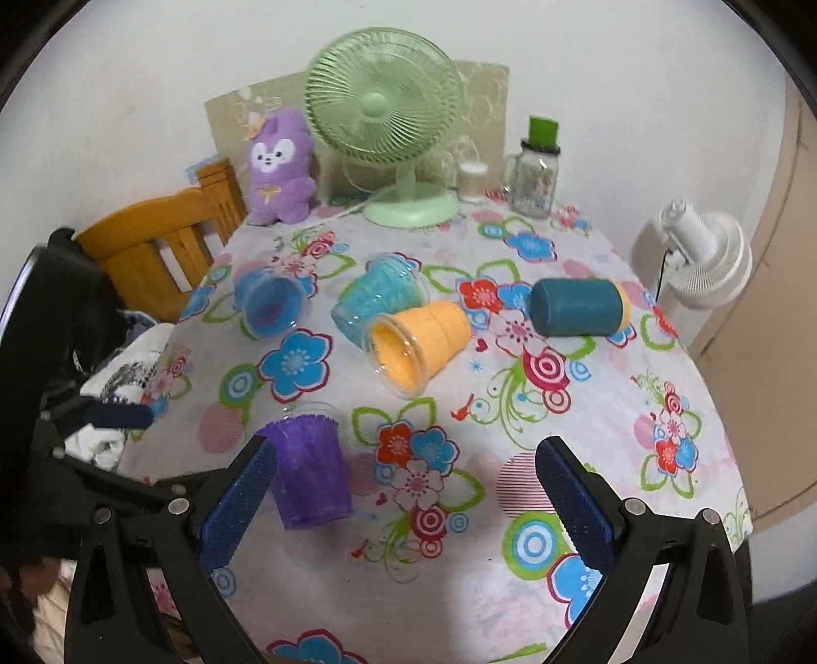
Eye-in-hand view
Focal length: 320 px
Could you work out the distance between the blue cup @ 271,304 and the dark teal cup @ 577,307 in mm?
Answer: approx. 336 millimeters
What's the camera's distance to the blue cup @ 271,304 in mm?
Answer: approx. 337 millimeters
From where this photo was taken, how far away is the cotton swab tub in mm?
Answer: approx. 510 millimeters
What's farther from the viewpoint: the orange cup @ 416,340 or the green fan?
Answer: the green fan
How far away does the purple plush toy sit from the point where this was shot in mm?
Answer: approx. 452 millimeters
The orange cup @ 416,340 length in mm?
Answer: approx. 95 millimeters
